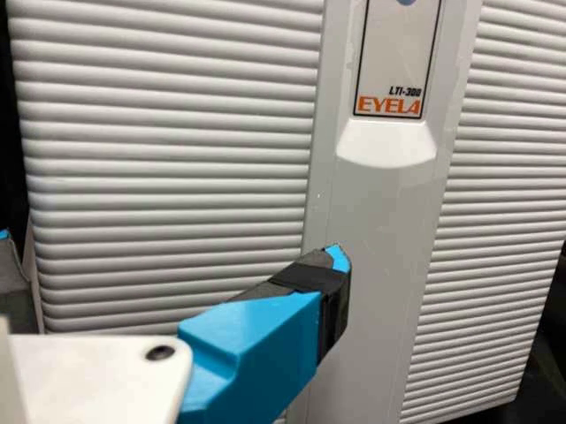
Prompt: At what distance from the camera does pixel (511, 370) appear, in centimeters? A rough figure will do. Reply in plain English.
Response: 30 cm.

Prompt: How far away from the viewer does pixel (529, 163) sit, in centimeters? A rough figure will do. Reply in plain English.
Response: It's about 24 cm away.

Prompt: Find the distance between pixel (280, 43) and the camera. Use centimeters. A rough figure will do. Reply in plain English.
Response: The camera is 17 cm from pixel (280, 43).

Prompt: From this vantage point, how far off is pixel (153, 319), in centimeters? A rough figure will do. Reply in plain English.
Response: Around 19 cm.

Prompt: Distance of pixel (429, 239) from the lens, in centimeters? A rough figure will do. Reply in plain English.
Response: 23 cm from the camera.

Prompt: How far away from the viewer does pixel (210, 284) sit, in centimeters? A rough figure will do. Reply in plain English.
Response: The depth is 20 cm.

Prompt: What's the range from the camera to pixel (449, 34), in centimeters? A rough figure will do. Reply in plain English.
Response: Looks like 19 cm.

